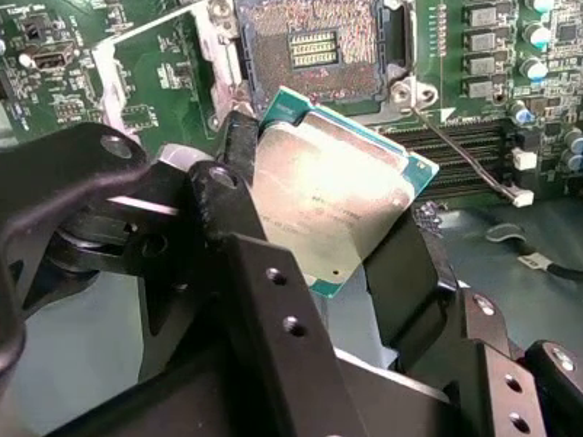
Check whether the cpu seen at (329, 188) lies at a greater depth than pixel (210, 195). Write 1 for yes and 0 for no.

1

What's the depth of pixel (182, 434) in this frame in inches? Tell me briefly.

2.6 inches, roughly.

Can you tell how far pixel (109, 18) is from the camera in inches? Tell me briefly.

Somewhere near 9.3 inches.

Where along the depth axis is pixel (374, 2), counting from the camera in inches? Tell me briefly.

About 9.1 inches.

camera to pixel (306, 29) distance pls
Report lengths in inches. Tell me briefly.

About 9.3 inches.

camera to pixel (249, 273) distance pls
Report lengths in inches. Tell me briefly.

Its depth is about 3.3 inches.

